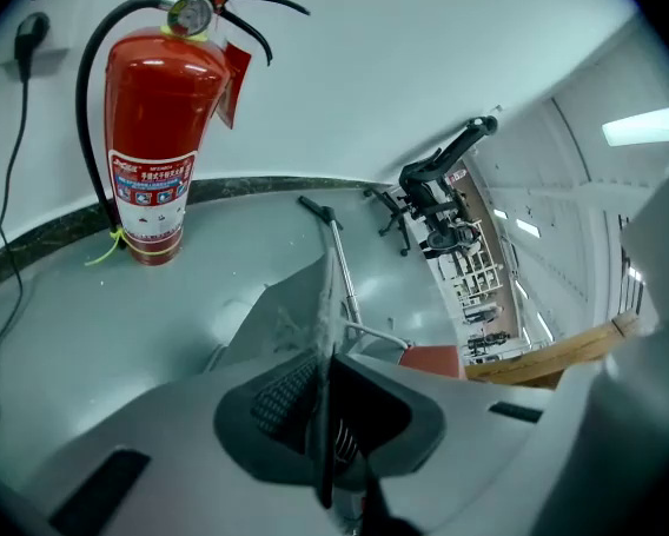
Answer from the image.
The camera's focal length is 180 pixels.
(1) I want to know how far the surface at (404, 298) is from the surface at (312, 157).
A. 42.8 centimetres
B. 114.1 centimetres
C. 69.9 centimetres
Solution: B. 114.1 centimetres
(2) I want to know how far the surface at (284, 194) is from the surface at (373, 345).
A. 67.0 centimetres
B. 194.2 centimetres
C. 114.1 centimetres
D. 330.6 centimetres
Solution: A. 67.0 centimetres
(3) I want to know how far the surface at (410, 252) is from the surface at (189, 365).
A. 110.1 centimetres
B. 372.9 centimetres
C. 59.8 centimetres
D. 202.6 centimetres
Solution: D. 202.6 centimetres
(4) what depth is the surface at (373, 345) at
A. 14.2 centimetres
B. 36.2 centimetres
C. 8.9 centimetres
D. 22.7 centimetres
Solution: D. 22.7 centimetres
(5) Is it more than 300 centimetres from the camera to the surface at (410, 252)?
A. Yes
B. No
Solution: B. No
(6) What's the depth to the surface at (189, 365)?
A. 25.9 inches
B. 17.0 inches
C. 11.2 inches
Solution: C. 11.2 inches
